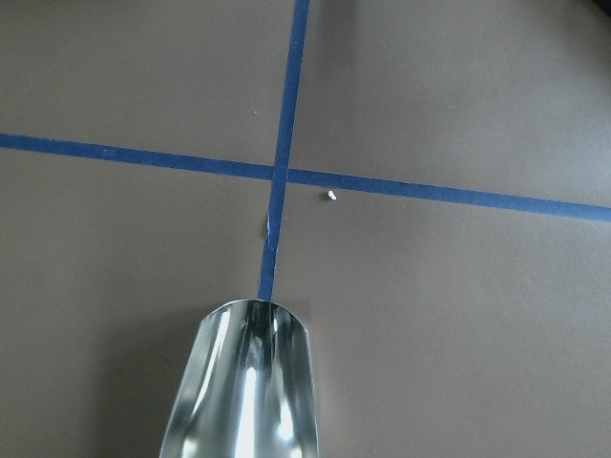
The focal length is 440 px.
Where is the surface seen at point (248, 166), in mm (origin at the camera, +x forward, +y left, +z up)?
(314, 41, 43)

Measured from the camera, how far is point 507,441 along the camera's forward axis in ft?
1.03

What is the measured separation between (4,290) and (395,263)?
0.27 m

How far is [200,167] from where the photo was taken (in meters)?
0.31

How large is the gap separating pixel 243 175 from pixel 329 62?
0.335 feet

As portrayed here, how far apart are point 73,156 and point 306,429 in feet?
0.81

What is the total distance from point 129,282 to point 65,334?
5.6 centimetres

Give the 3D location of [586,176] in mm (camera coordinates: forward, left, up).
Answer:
(322, -204, 38)

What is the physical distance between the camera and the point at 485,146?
0.32 metres

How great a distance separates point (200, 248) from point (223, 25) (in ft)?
0.53

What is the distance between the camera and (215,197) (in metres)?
0.31

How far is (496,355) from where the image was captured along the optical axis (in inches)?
12.44

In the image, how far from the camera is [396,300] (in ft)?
1.03

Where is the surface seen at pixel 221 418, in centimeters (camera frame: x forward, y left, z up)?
(28.4, 5.4, -12.3)

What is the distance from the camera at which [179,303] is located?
0.31m

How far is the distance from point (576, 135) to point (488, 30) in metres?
0.10

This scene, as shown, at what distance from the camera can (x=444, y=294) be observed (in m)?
0.32

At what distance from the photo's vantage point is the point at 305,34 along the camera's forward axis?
31.8 centimetres
